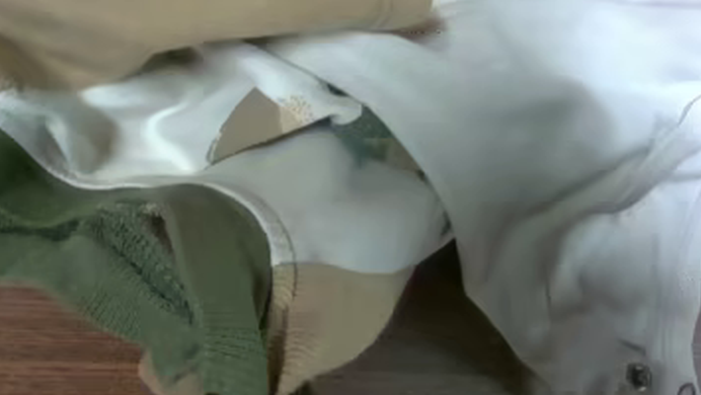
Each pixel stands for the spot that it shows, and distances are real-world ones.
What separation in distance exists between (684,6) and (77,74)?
0.209 m

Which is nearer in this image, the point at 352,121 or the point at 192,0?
the point at 192,0

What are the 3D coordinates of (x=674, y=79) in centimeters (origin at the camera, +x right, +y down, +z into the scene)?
(11.4, -4.2, 24.3)

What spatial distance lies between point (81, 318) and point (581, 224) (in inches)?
6.98

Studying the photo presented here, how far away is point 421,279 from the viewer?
233 millimetres

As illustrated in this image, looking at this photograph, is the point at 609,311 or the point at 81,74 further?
the point at 609,311

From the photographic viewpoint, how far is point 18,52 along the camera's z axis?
17.8 cm

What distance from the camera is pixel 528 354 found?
24.8 centimetres

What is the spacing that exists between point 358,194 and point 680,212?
0.425 feet

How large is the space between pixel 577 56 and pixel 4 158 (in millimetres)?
190

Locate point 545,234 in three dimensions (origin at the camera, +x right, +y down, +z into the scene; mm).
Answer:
(68, 13, 240)

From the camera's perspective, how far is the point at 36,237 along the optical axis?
0.178 meters

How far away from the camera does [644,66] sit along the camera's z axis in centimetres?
23.8

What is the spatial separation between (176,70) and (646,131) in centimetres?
16.6

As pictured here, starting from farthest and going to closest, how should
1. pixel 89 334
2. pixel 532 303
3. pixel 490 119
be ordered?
1. pixel 532 303
2. pixel 490 119
3. pixel 89 334

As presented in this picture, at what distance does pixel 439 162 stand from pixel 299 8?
0.069 meters

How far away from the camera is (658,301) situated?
26.1 centimetres

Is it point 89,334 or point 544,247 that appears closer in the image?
point 89,334

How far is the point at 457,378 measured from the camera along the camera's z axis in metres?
0.246

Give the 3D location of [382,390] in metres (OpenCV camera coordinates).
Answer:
(0.011, 0.070, 0.238)

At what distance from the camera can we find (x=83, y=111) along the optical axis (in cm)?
18.4

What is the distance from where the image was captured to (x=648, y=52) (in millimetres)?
237

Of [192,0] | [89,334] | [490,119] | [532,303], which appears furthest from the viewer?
[532,303]
